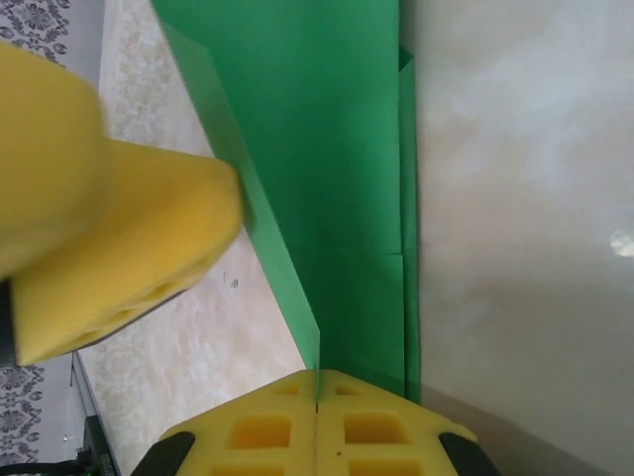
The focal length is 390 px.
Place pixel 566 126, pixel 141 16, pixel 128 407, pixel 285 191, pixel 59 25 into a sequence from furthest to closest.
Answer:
pixel 59 25
pixel 141 16
pixel 128 407
pixel 285 191
pixel 566 126

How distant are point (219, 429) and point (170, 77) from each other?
0.751ft

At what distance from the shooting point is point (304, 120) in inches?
3.86

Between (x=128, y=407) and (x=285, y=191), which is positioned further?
(x=128, y=407)

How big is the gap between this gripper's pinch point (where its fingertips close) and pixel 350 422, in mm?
24

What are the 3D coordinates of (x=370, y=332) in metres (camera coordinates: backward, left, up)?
(-0.091, -0.012, -0.021)

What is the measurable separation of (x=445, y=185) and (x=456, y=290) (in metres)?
0.021

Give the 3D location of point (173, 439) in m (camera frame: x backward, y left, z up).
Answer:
(-0.061, 0.023, -0.031)

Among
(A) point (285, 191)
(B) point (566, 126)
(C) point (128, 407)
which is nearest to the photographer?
(B) point (566, 126)

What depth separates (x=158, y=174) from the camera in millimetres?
72

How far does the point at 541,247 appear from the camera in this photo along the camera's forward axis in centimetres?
6.4

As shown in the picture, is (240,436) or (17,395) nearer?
(240,436)

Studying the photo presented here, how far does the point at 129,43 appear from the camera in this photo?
344mm

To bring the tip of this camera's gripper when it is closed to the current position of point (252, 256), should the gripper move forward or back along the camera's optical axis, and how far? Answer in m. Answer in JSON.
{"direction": "forward", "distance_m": 0.048}

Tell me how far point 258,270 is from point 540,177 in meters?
0.095

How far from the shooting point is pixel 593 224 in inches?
2.31

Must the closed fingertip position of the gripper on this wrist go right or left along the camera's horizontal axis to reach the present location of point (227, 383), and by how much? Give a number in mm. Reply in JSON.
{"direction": "left", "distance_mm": 36}

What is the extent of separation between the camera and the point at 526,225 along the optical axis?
0.066 metres

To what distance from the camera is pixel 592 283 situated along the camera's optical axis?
58mm

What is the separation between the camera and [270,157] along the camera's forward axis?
99mm

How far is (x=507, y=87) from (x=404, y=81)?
2.4cm

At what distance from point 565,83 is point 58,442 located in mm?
697

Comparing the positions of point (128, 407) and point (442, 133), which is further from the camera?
point (128, 407)

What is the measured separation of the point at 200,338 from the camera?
0.177 m

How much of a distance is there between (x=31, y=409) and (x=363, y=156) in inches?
24.96

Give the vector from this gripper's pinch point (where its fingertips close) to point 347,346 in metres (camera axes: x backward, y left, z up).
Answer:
(-0.001, -0.007, 0.010)

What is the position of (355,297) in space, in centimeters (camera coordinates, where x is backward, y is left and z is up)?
(-9.4, -0.9, -1.3)
